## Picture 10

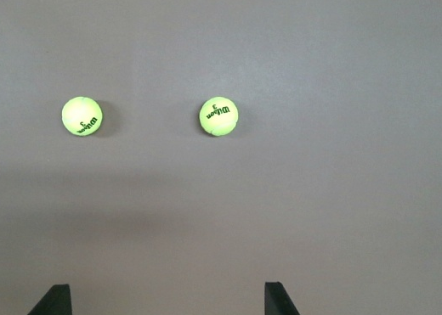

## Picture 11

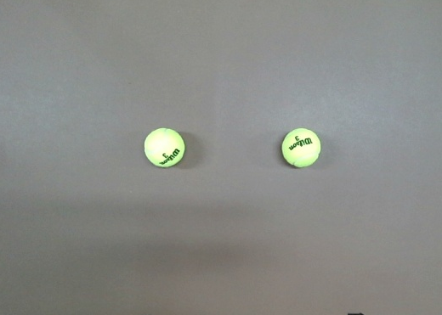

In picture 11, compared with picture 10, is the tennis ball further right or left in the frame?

Right.

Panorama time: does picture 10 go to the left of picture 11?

No.

